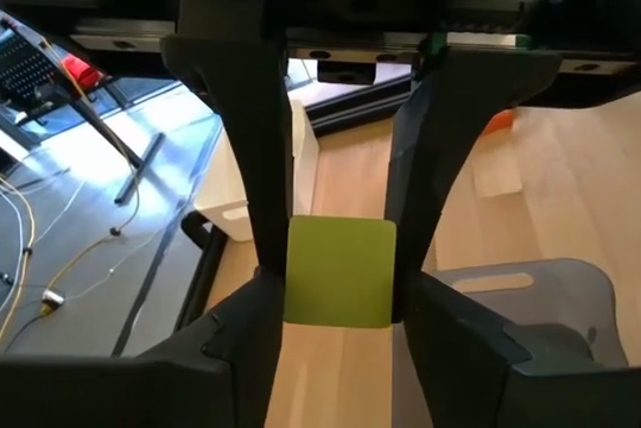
the light green block at pixel (342, 249) range from camera: 4.4 inches.
gripper opening for the light green block at pixel (342, 249): 1.2 inches.
